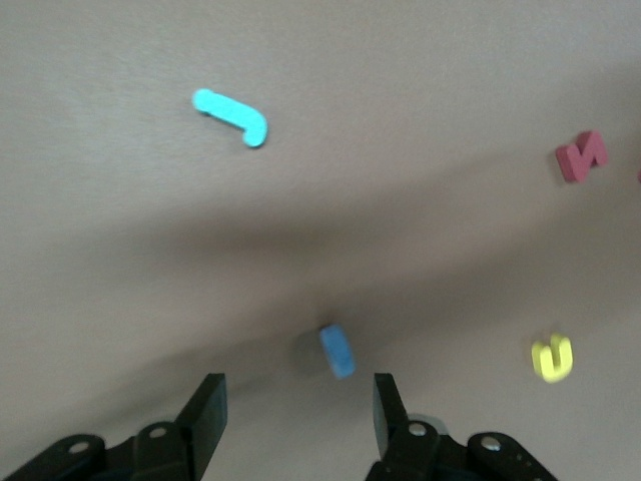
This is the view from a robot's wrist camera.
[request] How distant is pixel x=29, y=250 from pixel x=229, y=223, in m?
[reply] 0.083 m
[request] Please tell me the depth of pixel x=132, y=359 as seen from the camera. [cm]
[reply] 18.0 cm
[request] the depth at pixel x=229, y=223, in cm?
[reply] 18.1 cm
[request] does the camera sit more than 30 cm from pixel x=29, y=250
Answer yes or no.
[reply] No
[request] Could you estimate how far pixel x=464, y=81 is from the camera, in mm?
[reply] 198 mm
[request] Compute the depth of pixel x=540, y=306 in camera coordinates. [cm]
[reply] 23.6 cm
